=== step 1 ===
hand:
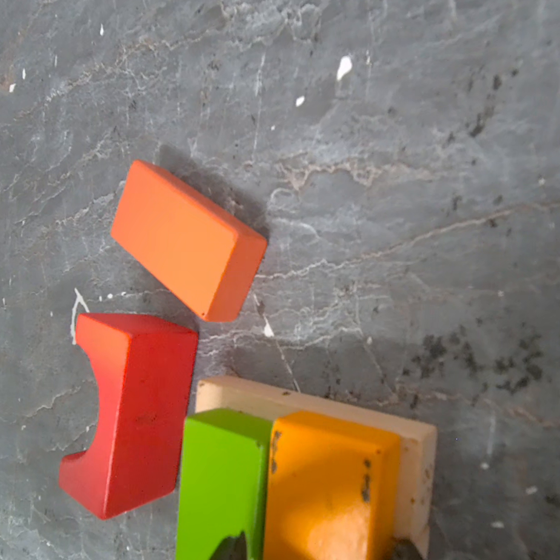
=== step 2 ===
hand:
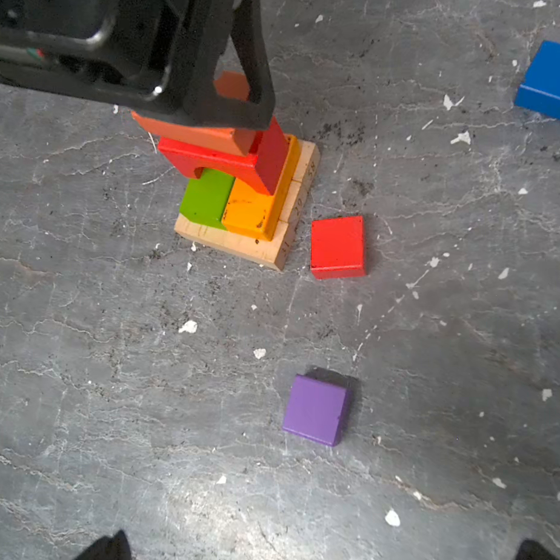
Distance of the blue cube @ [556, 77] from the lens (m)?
0.217

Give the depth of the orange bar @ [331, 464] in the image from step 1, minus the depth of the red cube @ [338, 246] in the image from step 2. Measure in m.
-0.140

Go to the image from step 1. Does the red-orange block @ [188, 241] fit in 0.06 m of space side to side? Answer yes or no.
yes

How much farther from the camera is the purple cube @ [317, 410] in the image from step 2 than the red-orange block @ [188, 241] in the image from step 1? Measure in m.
0.083

